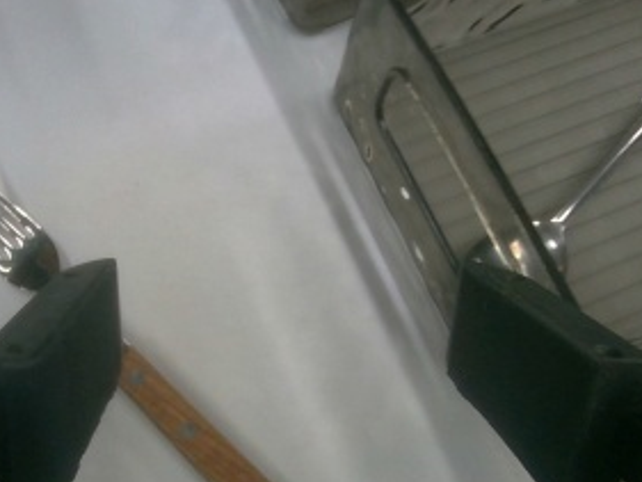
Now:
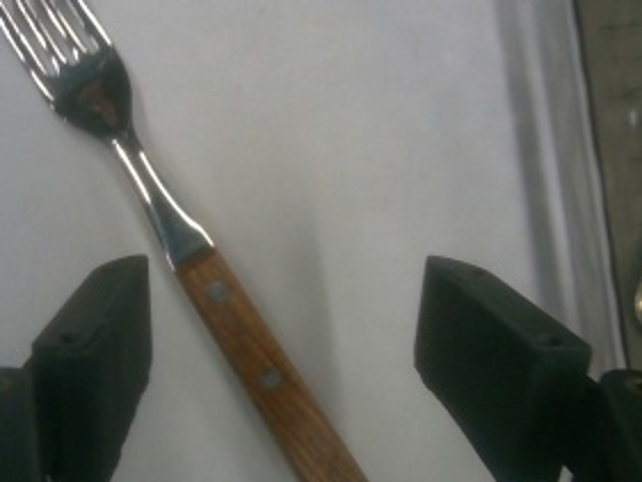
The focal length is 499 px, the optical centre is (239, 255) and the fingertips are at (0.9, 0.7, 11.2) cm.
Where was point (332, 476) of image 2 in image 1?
out of view
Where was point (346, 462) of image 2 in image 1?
out of view
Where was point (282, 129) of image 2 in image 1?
[167, 254]
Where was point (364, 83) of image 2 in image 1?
[216, 210]
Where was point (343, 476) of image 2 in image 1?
out of view
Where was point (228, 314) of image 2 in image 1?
[147, 390]
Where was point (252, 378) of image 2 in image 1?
[174, 433]
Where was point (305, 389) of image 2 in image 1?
[215, 433]
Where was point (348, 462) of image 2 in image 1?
out of view
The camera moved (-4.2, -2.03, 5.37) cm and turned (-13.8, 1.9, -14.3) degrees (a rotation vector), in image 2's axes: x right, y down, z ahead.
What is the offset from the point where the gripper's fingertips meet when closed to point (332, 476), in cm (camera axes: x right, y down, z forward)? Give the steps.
Match in image 1: out of view, so can't triangulate
Estimated depth ≈ 13.5 cm
Right of the camera = (x − centre x) × depth ÷ focal length = (332 − 239) × 13.5 ÷ 499 = 2.5 cm
Down from the camera = (y − centre y) × depth ÷ focal length = (476 − 255) × 13.5 ÷ 499 = 6.0 cm
Offset = (right, down, depth) − fingertips = (2.5, 6.0, 13.5) − (0.9, 0.7, 11.2) = (1.6, 5.3, 2.3) cm
If I closed now, would that point be between the fingertips? no
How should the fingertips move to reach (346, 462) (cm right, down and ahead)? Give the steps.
Match in image 1: out of view, so can't triangulate
Estimated depth ≈ 13.6 cm
Right of the camera = (x − centre x) × depth ÷ focal length = (346 − 239) × 13.6 ÷ 499 = 2.9 cm
Down from the camera = (y − centre y) × depth ÷ focal length = (462 − 255) × 13.6 ÷ 499 = 5.6 cm
Offset = (right, down, depth) − fingertips = (2.9, 5.6, 13.6) − (0.9, 0.7, 11.2) = (2.0, 4.9, 2.4) cm
If I closed now, would that point be between the fingertips? no
